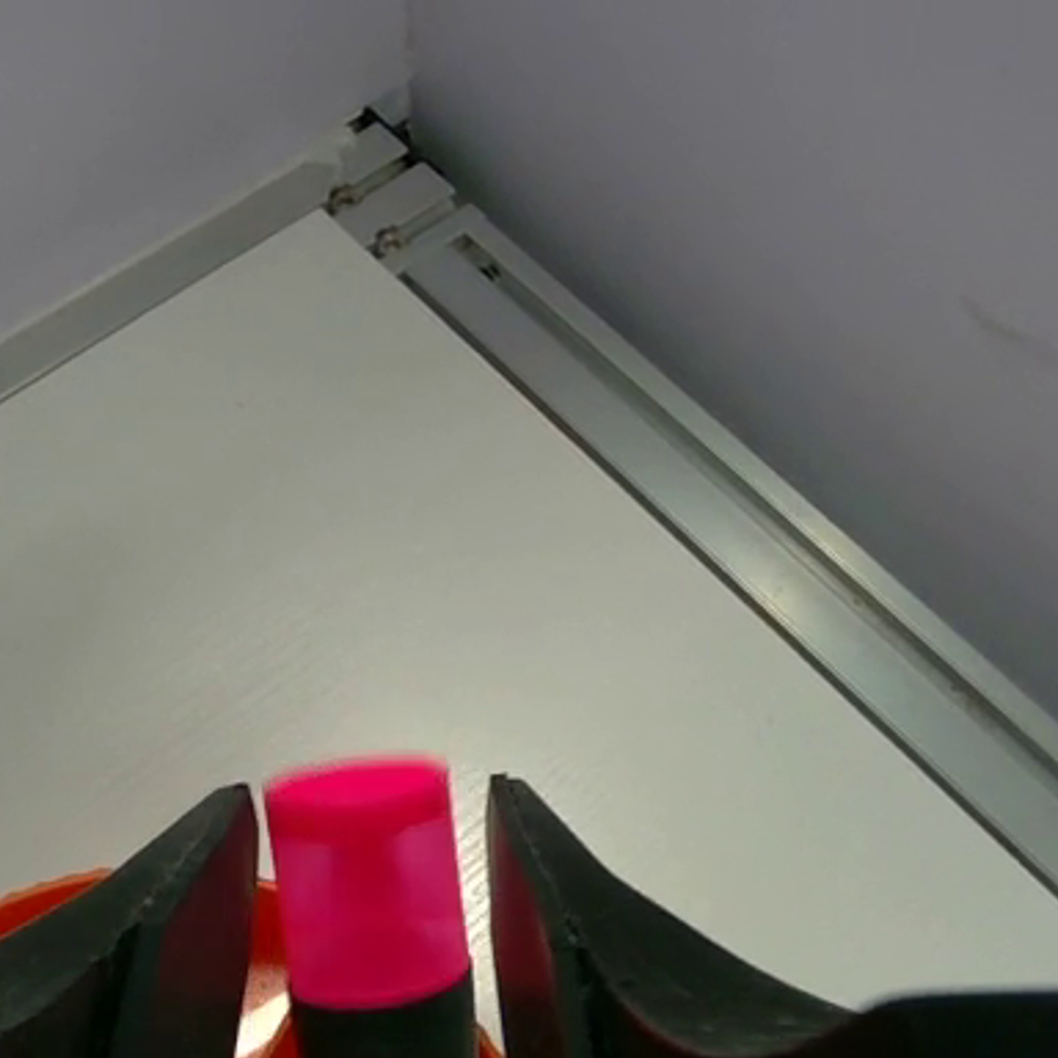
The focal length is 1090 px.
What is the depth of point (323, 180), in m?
0.432
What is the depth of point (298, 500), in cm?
35.3
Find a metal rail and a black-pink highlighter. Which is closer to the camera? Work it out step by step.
Metal rail: at (816, 579), depth: about 34.3 cm
Black-pink highlighter: at (381, 1048), depth: about 14.6 cm
Compare the depths: 14.6 < 34.3
Answer: black-pink highlighter
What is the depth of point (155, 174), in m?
0.398
